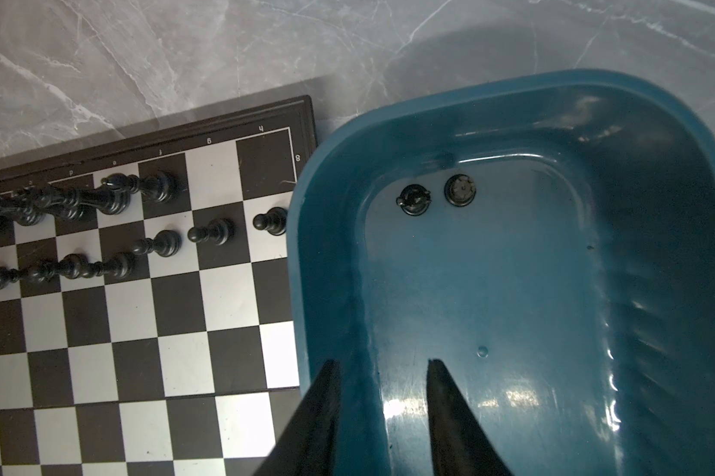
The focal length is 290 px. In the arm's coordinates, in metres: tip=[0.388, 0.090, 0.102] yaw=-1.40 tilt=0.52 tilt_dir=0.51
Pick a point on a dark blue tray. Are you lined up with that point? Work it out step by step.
Dark blue tray: at (650, 272)
Where the gripper would land: (404, 300)
Error right in the picture ≈ 0.114 m
Error up in the picture ≈ 0.024 m
Picture right, in the arm's axes = (cos(yaw), sin(yaw)) = (cos(-1.40), sin(-1.40)) = (0.170, -0.985)
Picture up, in the arm's axes = (-sin(yaw), cos(yaw)) = (0.985, 0.170)
Move = error right × picture right + error up × picture up = 0.114 × (0.170, -0.985) + 0.024 × (0.985, 0.170) = (0.043, -0.108) m
Target = tip + move = (0.388, 0.090) + (0.043, -0.108) = (0.431, -0.018) m
Distance to move = √(0.043² + (-0.108)²) = 0.116 m
Lined up (within 0.02 m)? 0.116 ≥ 0.02, so no
